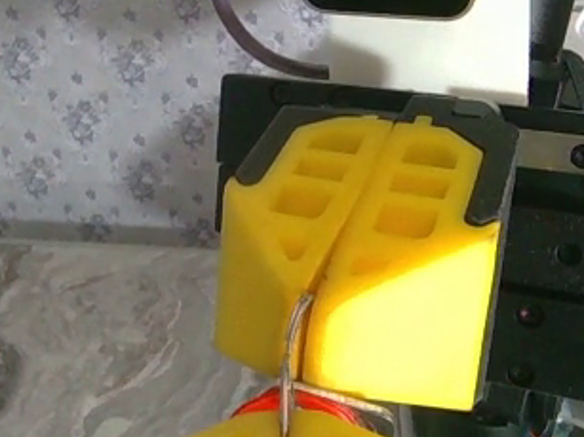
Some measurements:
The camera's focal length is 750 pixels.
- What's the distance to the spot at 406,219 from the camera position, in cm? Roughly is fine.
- That's 13 cm.
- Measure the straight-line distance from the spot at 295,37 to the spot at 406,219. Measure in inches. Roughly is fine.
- 23 in or so.
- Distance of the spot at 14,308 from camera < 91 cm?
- Yes.
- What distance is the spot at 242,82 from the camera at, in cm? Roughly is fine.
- I'd estimate 19 cm.
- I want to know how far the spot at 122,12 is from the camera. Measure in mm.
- I'd say 693 mm.
